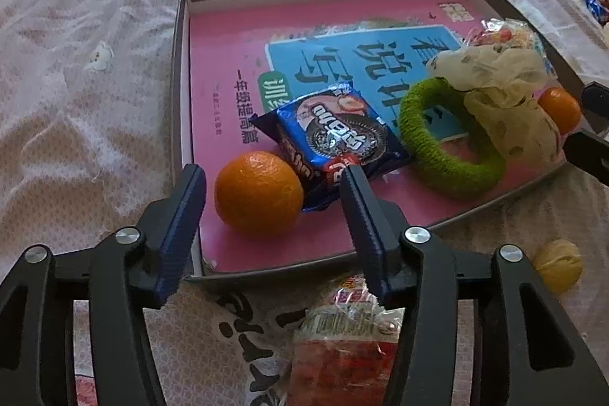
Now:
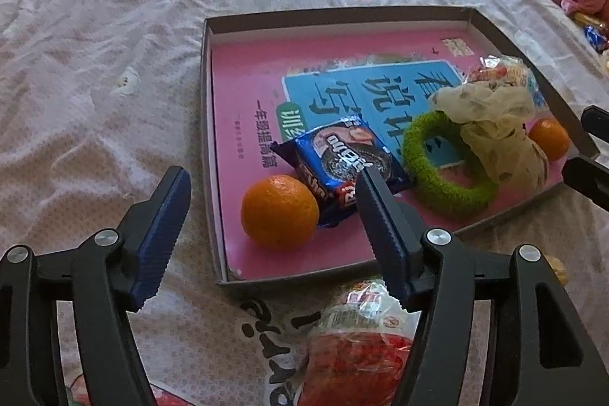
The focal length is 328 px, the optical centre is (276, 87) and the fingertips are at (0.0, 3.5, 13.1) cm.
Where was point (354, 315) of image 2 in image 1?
[342, 319]
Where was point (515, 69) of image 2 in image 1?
[520, 32]
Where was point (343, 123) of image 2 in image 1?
[331, 92]
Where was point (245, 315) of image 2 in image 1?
[223, 312]
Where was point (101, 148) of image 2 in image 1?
[70, 128]
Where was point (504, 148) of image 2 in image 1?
[514, 118]
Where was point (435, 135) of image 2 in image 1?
[435, 104]
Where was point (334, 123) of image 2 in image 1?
[321, 92]
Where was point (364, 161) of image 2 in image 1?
[355, 134]
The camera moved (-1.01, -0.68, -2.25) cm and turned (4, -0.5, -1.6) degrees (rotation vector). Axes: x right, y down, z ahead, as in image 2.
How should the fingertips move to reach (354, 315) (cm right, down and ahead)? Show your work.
Match in image 1: (342, 319)
Lens distortion: too large to triangulate
Depth by eye ≈ 10.3 cm
Right of the camera ≈ 3.0 cm
Down from the camera ≈ 8.9 cm
Offset = (right, down, depth) - fingertips = (3.0, 8.9, 10.3) - (0.0, 3.5, 13.1) = (3.0, 5.4, -2.8) cm
Would closing now pinch that exact spot? no
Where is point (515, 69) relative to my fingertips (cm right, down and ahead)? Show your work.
Match in image 1: (520, 32)
Lens distortion: too large to triangulate
Depth by eye ≈ 21.1 cm
Right of the camera ≈ 19.1 cm
Down from the camera ≈ -1.5 cm
Offset = (right, down, depth) - fingertips = (19.1, -1.5, 21.1) - (0.0, 3.5, 13.1) = (19.1, -5.0, 8.0) cm
Would closing now pinch that exact spot? no
